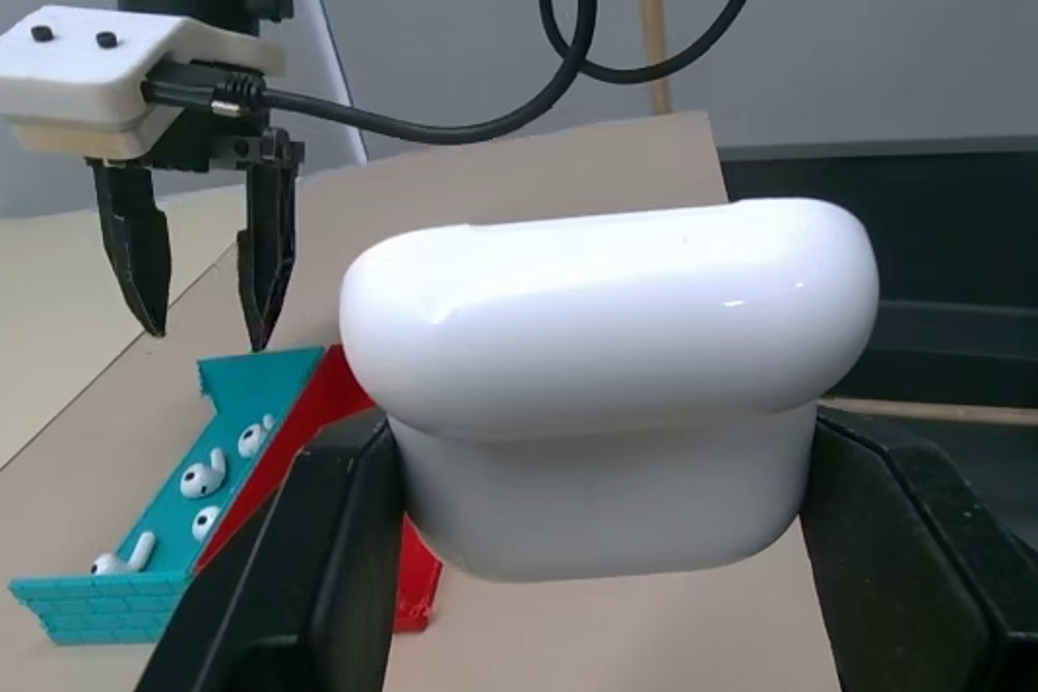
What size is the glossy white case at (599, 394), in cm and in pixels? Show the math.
Real span: about 4.4 cm
Edge pixels: (389, 413), (843, 374)
Span in pixels = sqrt((843 - 389)^2 + (413 - 374)^2) = 456 px
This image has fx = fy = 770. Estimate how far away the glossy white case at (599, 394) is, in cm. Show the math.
Depth = focal length * real span / span in pixels = 770 * 4.4 / 456 = 7.4 cm
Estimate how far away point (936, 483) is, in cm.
7.2
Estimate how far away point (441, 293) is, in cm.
7.1
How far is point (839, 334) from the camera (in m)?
0.07
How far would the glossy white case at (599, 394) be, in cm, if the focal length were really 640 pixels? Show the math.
Depth = focal length * real span / span in pixels = 640 * 4.4 / 456 = 6.2 cm
